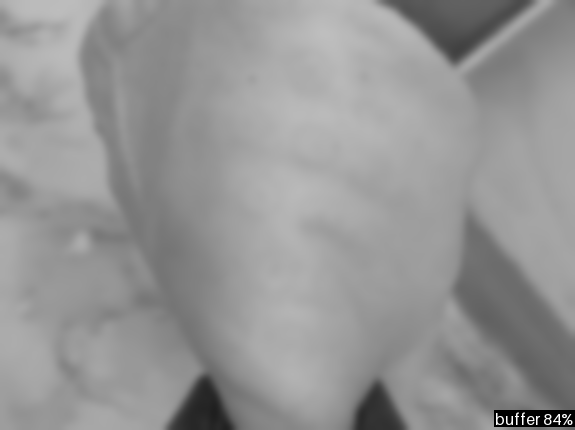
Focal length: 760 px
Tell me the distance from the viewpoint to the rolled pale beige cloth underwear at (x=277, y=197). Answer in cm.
10.7cm
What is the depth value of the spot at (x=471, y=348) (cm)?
26.5cm
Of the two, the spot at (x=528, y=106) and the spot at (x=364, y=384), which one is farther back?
the spot at (x=528, y=106)
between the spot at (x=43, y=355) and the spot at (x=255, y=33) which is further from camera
the spot at (x=43, y=355)
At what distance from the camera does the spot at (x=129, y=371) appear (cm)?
24.9cm
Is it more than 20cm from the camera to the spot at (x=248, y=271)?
nope
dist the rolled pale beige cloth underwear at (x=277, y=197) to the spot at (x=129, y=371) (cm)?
16.0cm
